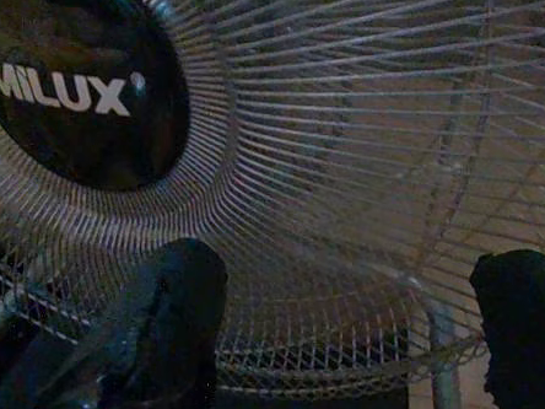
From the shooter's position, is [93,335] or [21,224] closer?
[93,335]

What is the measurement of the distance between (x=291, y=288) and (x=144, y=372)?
0.525 ft

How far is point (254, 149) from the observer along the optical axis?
16.4 centimetres

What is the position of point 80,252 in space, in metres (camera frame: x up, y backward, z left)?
(-0.022, -0.231, 0.086)

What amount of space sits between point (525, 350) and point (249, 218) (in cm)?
12.1

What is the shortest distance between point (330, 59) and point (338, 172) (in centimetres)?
4.0

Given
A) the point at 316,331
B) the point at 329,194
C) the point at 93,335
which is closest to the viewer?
the point at 93,335

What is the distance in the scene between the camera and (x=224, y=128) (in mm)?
161

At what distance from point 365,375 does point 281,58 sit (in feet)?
0.545

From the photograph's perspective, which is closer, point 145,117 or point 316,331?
point 145,117

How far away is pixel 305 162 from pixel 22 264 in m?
0.172

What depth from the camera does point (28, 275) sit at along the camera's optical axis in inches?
10.48

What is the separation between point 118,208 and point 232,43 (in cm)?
8.7

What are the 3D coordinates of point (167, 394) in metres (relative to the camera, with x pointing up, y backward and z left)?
(-0.025, -0.067, 0.014)

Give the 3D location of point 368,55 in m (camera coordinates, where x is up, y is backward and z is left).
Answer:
(0.042, -0.141, -0.028)

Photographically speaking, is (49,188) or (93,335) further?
(49,188)

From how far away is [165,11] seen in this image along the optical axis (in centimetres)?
14.0

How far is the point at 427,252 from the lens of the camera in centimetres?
19.2

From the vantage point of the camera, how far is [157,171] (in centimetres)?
16.9

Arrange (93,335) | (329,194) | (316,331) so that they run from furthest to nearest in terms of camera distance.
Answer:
1. (316,331)
2. (329,194)
3. (93,335)

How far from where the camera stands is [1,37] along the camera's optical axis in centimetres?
15.6

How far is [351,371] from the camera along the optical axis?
0.796ft

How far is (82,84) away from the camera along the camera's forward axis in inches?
6.03
